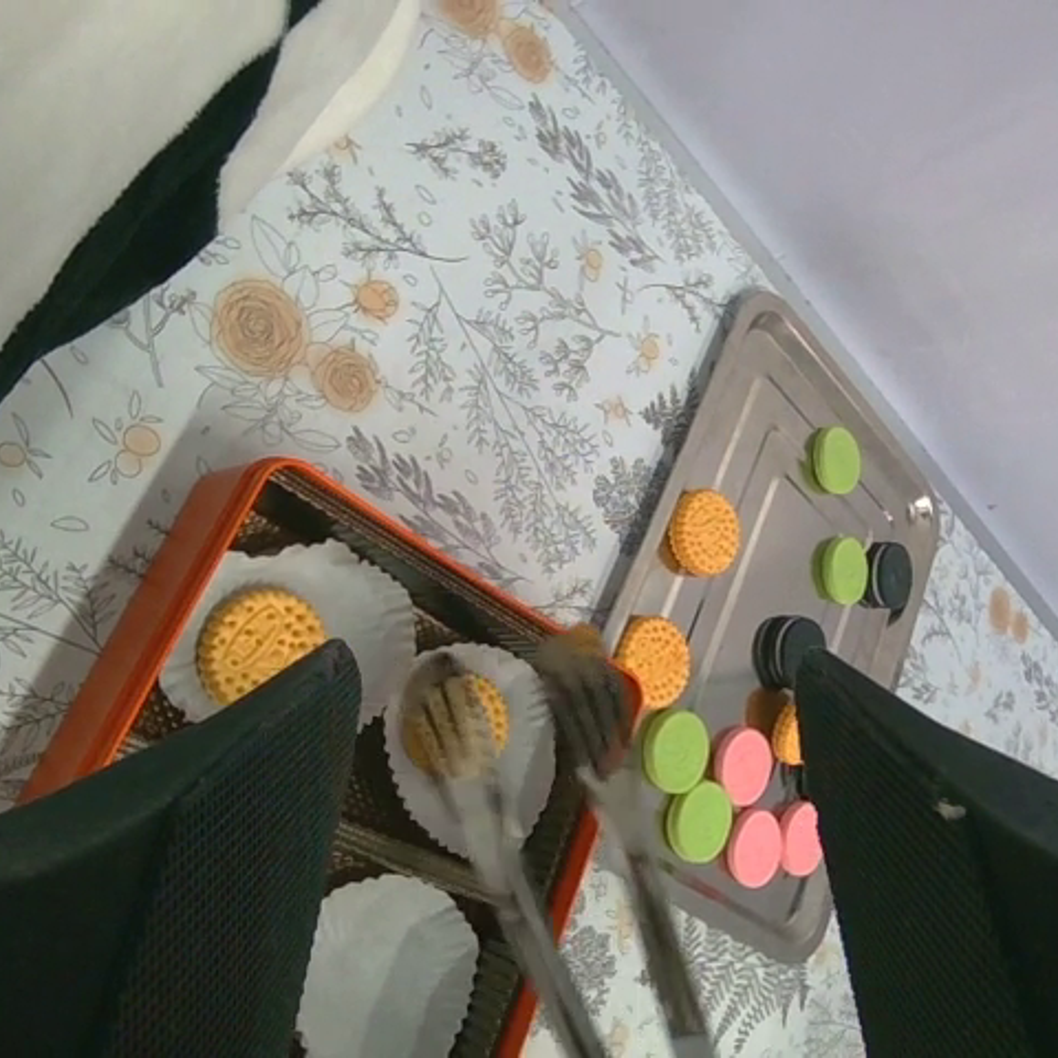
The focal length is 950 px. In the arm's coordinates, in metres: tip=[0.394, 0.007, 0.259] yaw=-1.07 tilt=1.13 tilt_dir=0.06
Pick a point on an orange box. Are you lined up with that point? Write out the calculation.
Orange box: at (228, 508)
Where the gripper would land if lowered straight down: (154, 637)
Gap right in the image ≈ 0.022 m
Gap up in the image ≈ 0.043 m
Image right, in the arm's axes = (cos(yaw), sin(yaw)) = (cos(-1.07), sin(-1.07)) = (0.480, -0.877)
Image up, in the arm's axes = (-sin(yaw), cos(yaw)) = (0.877, 0.480)
Move = gap right · image right + gap up · image up = 0.022 · (0.480, -0.877) + 0.043 · (0.877, 0.480) = (0.048, 0.001) m
New position = tip + move = (0.394, 0.007) + (0.048, 0.001) = (0.442, 0.008) m
Length of the move = √(0.048² + 0.001²) = 0.048 m
Lined up (within 0.02 m)? 0.048 ≥ 0.02, so no
